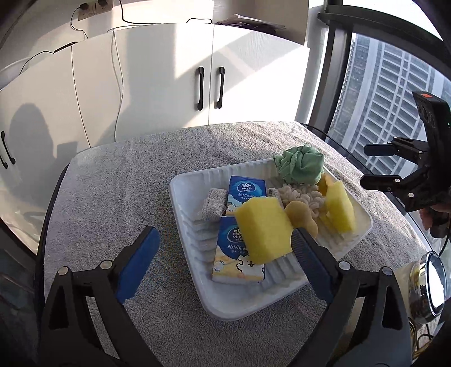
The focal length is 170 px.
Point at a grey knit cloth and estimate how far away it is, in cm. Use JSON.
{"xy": [213, 204], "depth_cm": 21.6}
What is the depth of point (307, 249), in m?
0.082
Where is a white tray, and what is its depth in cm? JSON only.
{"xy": [225, 310], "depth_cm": 12.0}
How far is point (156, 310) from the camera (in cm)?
13.1
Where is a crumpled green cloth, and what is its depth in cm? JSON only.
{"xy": [300, 166], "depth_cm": 23.8}
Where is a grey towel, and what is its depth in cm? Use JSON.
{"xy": [118, 197], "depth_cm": 23.9}
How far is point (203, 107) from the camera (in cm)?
48.9
